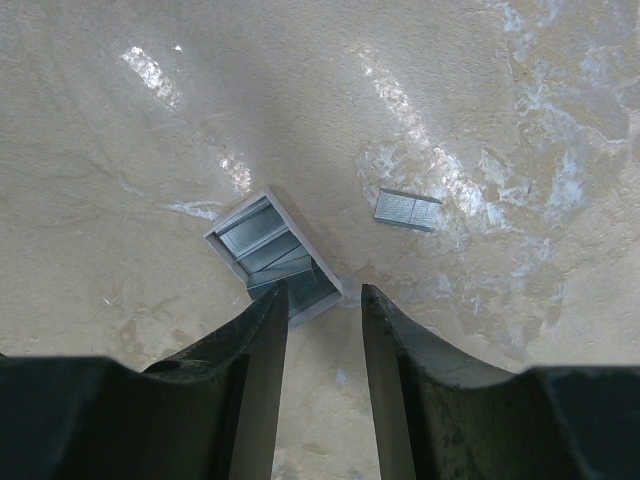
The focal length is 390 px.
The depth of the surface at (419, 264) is 17.1 centimeters.
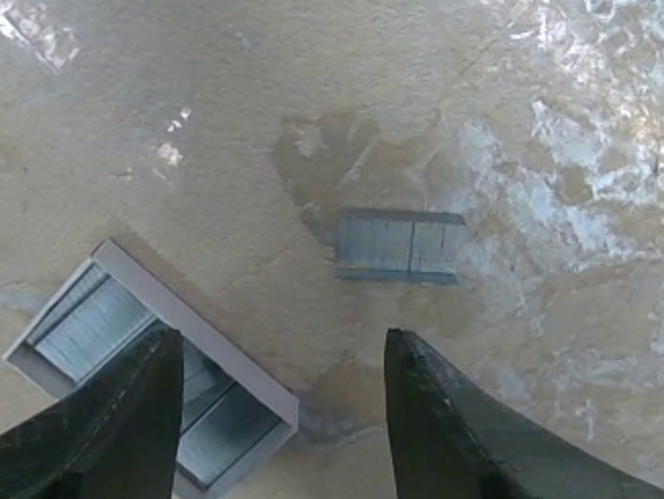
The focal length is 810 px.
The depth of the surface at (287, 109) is 15.5 centimeters.
